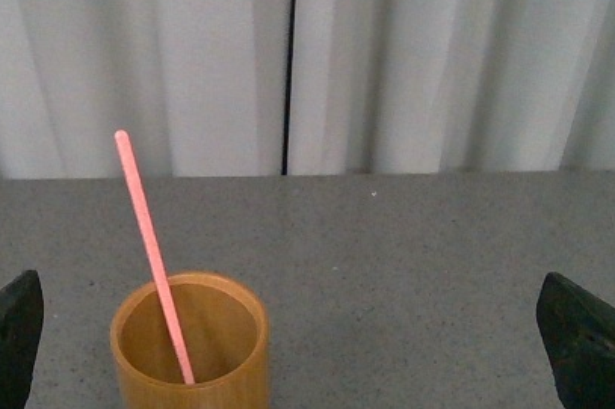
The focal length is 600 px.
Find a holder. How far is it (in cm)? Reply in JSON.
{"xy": [192, 406], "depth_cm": 27.6}
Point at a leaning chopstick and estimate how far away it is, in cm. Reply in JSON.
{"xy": [151, 251], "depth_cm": 32.5}
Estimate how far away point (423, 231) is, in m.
0.575
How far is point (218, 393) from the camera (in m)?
0.275
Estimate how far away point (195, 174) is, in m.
0.674
